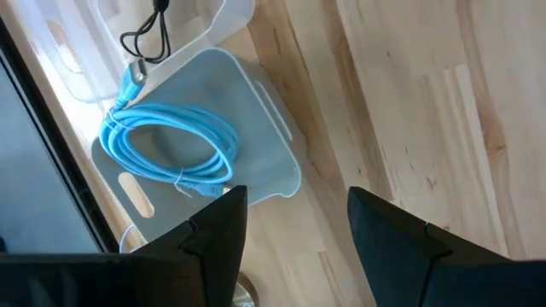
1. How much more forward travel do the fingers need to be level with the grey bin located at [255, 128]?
0.203 m
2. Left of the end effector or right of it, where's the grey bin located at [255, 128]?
left
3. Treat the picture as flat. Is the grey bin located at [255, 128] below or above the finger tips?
above
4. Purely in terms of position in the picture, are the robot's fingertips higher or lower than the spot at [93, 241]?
higher
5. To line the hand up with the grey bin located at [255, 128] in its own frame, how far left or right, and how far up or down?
left by 0.033 m, down by 0.021 m
